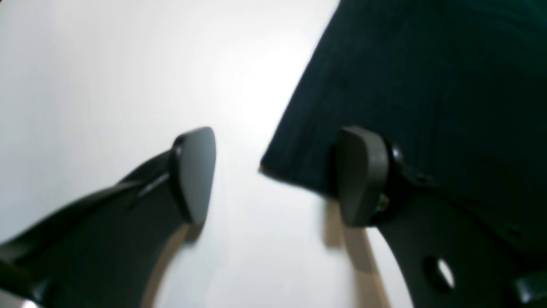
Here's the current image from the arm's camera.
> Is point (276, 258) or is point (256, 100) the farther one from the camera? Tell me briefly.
Of point (276, 258) and point (256, 100), the more remote from the camera is point (256, 100).
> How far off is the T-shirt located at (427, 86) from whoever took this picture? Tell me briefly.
Relative to the camera, the T-shirt located at (427, 86) sits at a depth of 15.1 cm.
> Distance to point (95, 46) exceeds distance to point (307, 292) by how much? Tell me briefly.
The depth gap between point (307, 292) and the farther point (95, 46) is 3.3 cm.
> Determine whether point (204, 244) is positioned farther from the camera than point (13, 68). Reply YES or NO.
NO
